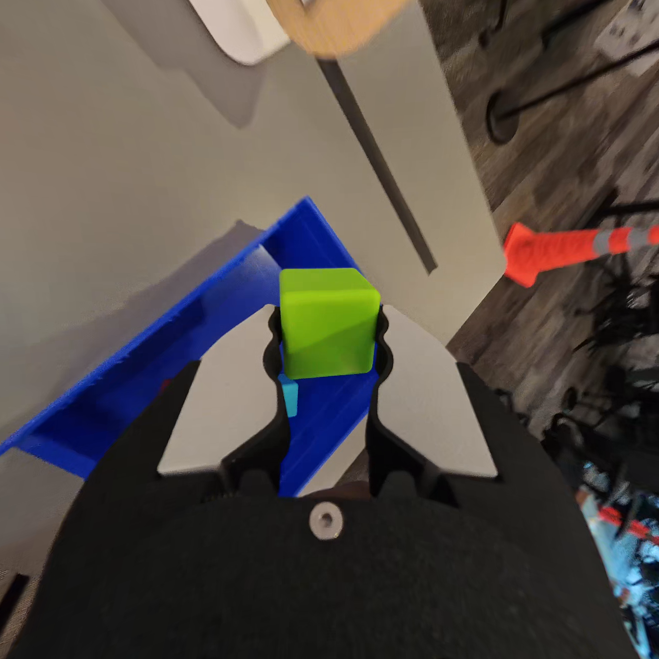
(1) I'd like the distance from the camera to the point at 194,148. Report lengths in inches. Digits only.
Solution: 10.6
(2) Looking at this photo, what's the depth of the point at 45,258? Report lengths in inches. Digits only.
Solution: 9.2
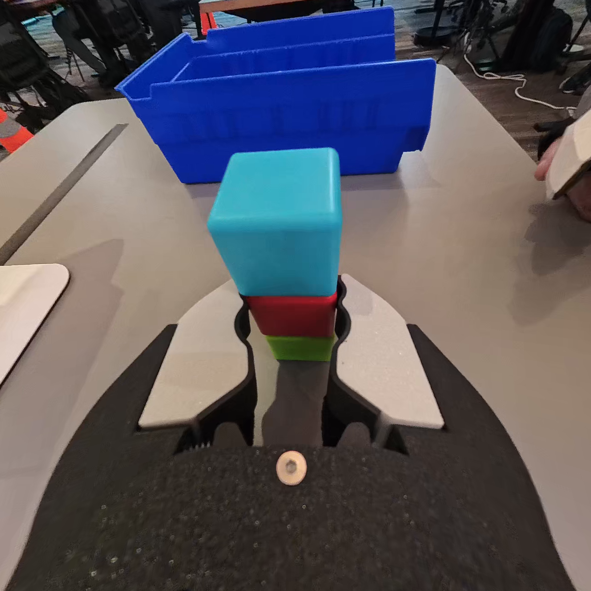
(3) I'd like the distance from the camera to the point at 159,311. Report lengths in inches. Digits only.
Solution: 8.3
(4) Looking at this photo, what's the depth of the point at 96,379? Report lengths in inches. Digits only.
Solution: 7.2
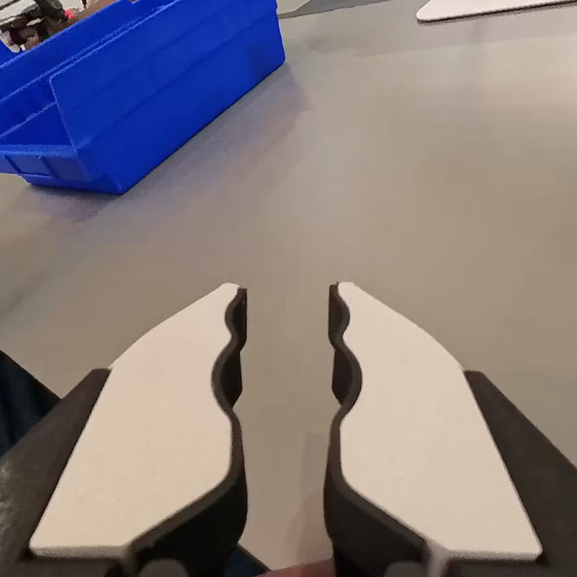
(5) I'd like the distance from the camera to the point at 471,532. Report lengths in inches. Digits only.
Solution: 2.4
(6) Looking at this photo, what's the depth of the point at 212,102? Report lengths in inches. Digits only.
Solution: 18.8
